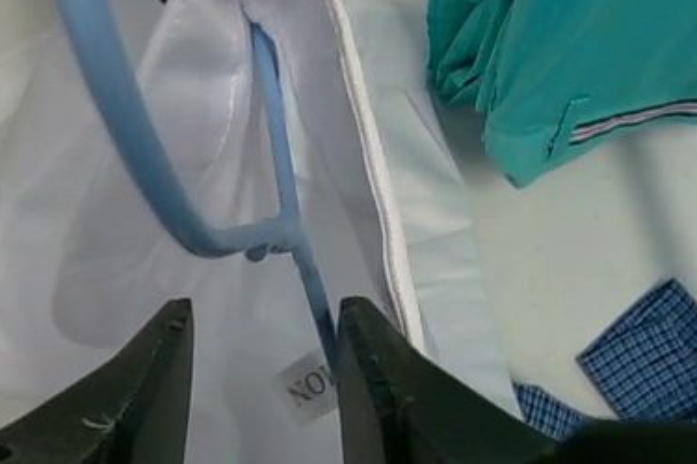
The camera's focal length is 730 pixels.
Q1. Sideways, where's the teal garment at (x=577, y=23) compared to the fingertips, in millimeters?
A1. 159 mm right.

Q2. Robot self-check: advance 500 mm in gripper direction; still short of the teal garment? Answer yes or no.
A2. No.

